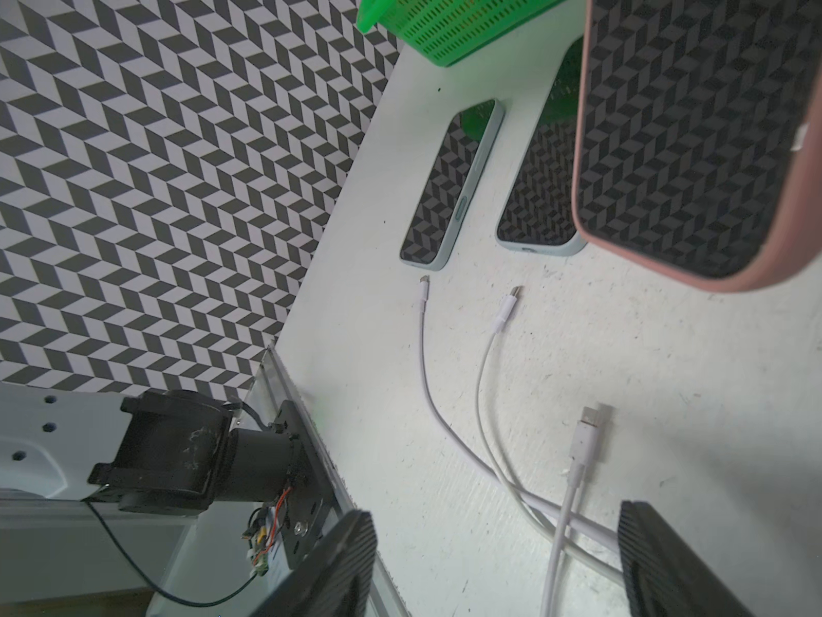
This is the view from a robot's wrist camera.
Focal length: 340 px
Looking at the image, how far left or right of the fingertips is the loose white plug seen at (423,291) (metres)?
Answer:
0.035 to the left
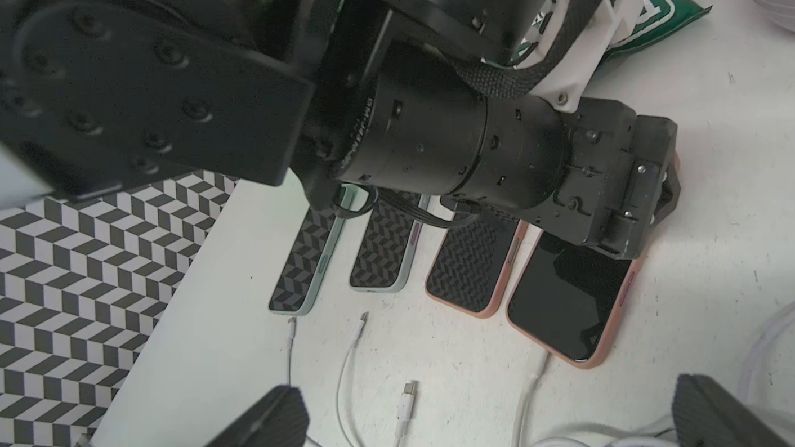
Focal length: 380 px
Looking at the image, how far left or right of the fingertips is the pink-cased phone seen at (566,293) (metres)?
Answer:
0.071 to the right
